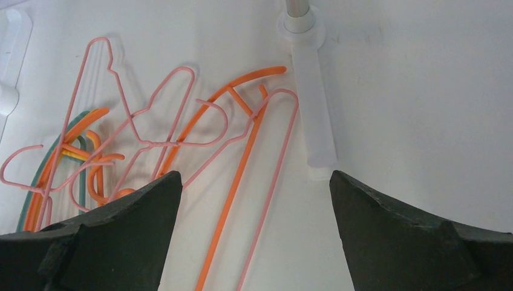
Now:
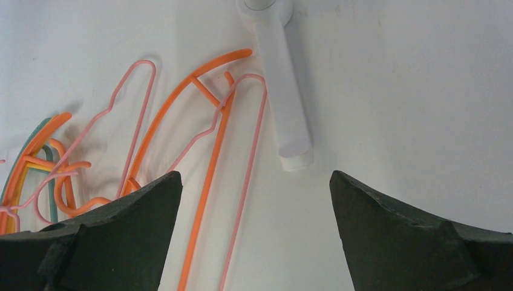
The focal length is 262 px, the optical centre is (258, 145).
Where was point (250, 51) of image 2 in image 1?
[285, 68]
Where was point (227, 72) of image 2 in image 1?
[262, 85]
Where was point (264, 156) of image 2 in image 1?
[291, 165]
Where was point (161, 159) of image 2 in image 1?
[192, 158]
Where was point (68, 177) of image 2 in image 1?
[101, 167]
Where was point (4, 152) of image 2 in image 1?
[39, 138]
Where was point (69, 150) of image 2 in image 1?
[105, 142]
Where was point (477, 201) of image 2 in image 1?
[491, 224]
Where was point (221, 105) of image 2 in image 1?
[253, 115]
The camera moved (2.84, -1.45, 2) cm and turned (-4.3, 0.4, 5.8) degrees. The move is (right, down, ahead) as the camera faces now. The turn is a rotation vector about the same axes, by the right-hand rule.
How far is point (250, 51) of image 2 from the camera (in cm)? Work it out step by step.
In image 1: (285, 68)
Lens distortion: small
Corrected for the turn = (285, 68) rotated by (4.3, -0.4, -5.8) degrees = (275, 44)
Disparity in x = 275 − 250 = 25 px
Pixels from centre = 275 − 258 = 17 px
Depth = (focal length × move right − pixels from centre × move ahead) ÷ disparity = (262 × 2.84 − 17 × 2) ÷ 25 = (744.08 − 34) ÷ 25 = 710.08 ÷ 25 = 28.4 cm
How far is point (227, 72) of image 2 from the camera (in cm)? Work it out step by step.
In image 1: (262, 85)
Lens distortion: small
Corrected for the turn = (262, 85) rotated by (4.3, -0.4, -5.8) degrees = (253, 64)
Disparity in x = 253 − 227 = 26 px
Pixels from centre = 253 − 258 = -5 px
Depth = (focal length × move right − pixels from centre × move ahead) ÷ disparity = (262 × 2.84 − (-5) × 2) ÷ 26 = (744.08 − (-10)) ÷ 26 = 754.08 ÷ 26 = 29.0 cm
